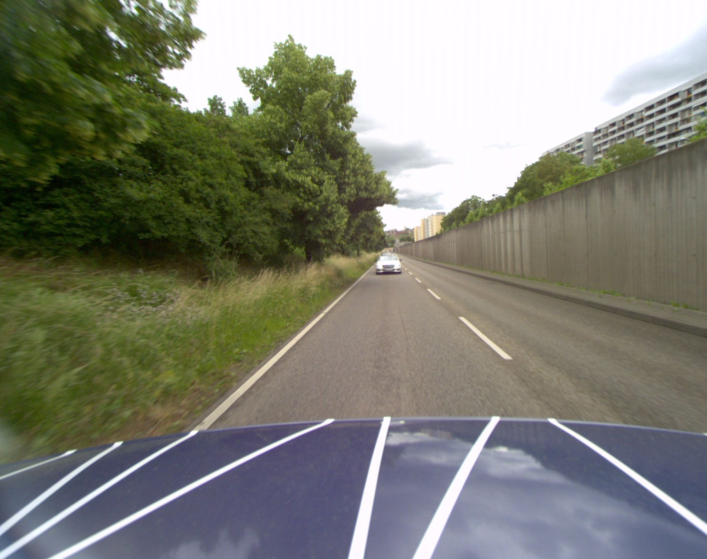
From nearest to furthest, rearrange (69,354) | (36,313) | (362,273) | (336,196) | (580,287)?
1. (69,354)
2. (36,313)
3. (580,287)
4. (336,196)
5. (362,273)

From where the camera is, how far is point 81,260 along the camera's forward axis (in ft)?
24.9

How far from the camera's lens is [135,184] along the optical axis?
8.65 meters

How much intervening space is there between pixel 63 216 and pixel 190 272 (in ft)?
10.1

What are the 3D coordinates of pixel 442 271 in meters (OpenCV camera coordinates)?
(6.85, -0.59, 23.59)

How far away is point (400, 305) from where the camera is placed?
33.0ft

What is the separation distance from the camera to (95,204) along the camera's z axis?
6733 mm

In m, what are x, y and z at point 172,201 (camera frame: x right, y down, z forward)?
(-4.02, -1.79, 7.67)

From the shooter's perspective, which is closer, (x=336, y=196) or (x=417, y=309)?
(x=417, y=309)

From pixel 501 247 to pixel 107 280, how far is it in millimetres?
15885

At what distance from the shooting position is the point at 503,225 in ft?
51.5

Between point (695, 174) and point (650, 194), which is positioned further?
point (650, 194)

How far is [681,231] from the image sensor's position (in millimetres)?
5840

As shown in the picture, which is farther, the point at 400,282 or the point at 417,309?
the point at 400,282

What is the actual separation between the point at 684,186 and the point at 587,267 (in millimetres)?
3805

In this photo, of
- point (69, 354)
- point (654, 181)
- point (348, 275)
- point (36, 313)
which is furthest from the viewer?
point (348, 275)

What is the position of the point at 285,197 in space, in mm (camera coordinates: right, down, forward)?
(-2453, -3098, 12192)

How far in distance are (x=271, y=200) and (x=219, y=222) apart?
2395 millimetres

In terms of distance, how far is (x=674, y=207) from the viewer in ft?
19.4

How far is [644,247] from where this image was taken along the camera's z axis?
680 cm

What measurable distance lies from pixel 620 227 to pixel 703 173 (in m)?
2.35

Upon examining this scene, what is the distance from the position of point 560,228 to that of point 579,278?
1.92 metres

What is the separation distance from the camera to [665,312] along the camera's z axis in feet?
20.1
